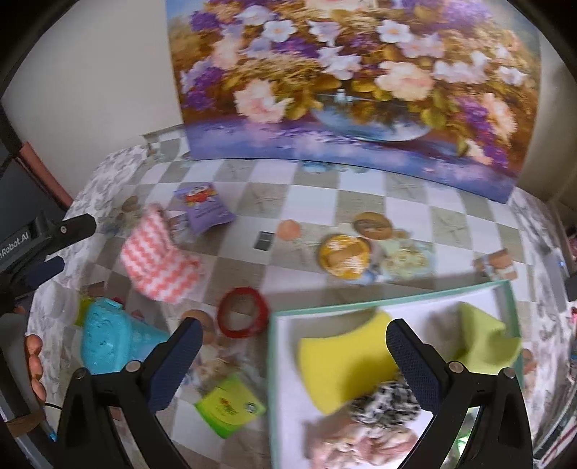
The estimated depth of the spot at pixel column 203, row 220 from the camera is 26.1 cm.
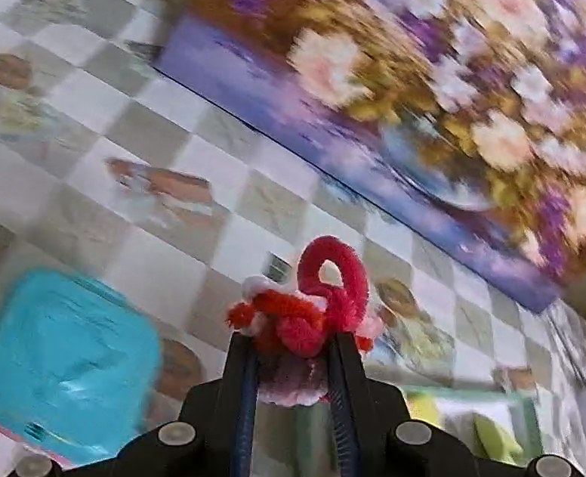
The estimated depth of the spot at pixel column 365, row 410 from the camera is 8.8 cm.
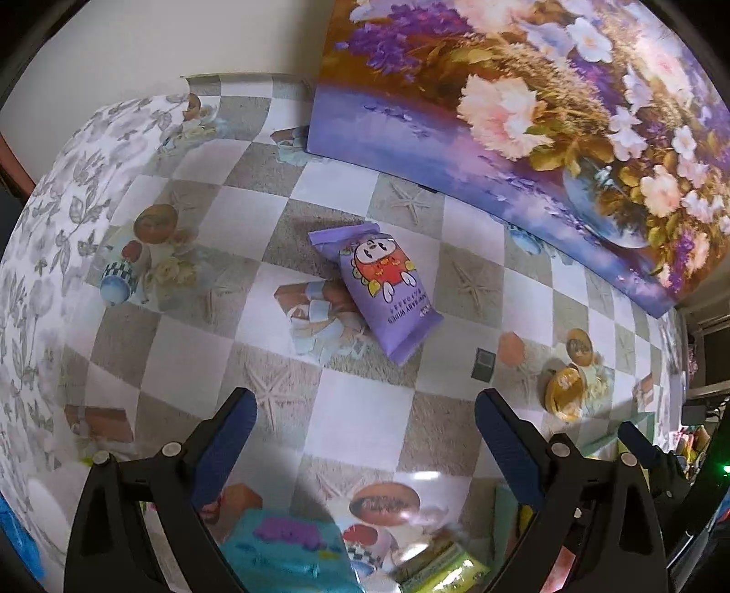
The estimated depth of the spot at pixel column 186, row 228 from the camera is 19.3 cm.
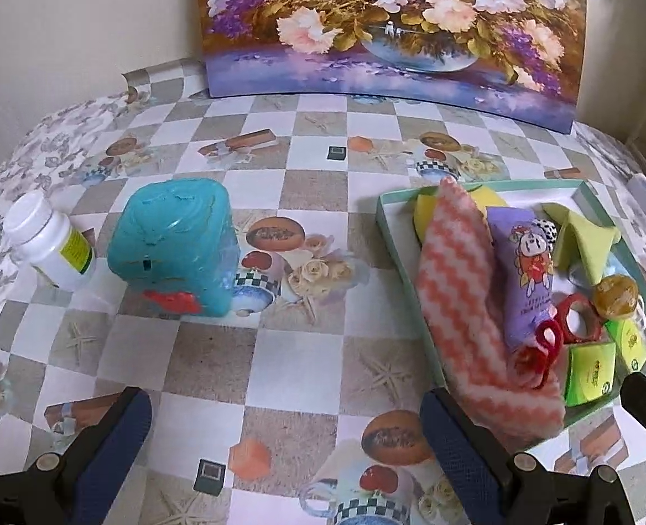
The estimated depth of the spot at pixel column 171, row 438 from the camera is 20.2 cm.
